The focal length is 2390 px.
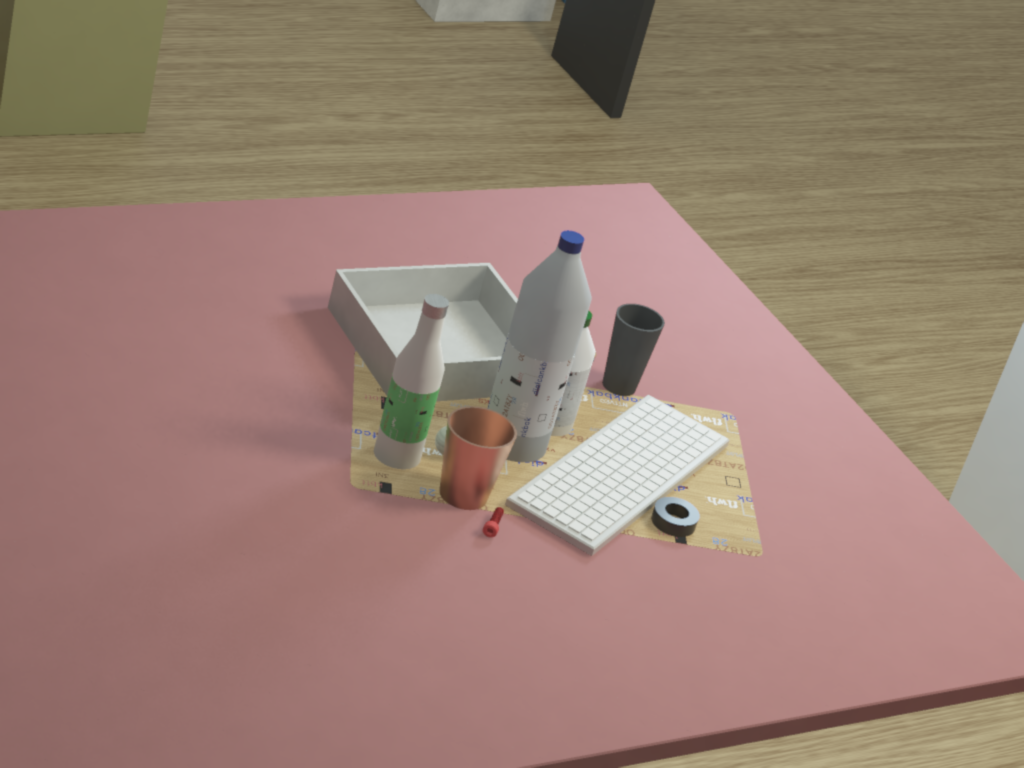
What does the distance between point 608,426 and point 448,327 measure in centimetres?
28.3

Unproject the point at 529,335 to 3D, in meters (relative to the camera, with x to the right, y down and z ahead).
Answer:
(0.022, -0.060, 2.937)

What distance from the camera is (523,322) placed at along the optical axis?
2.937m

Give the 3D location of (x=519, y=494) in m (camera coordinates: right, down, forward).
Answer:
(0.009, 0.137, 2.950)

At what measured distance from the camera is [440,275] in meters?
3.277

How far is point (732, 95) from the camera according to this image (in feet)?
19.783

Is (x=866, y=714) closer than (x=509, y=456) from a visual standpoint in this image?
Yes

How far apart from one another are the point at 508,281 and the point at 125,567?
0.914 m

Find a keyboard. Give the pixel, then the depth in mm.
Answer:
[617,474], 3032 mm

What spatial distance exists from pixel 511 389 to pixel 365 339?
25.2cm

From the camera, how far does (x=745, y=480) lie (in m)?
3.122

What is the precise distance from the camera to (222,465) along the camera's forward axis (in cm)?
288.0

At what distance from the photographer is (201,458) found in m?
2.881

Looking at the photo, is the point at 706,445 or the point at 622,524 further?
the point at 706,445

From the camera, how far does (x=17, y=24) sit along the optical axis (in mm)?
4854

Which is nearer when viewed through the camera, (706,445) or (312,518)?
(312,518)

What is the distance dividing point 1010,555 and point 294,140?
1885 mm

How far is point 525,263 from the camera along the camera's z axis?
11.349ft
